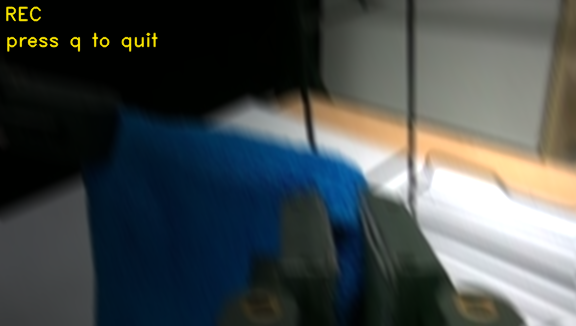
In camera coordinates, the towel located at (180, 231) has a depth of 6.4in.
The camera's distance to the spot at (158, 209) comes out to 6.8in.
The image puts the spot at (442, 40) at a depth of 60.7in.
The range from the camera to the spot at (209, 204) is 5.8in.
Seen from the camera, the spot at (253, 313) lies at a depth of 2.6in.
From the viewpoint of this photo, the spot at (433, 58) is 62.5in away.
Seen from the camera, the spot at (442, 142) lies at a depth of 22.0in.
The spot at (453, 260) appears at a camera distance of 14.3in.
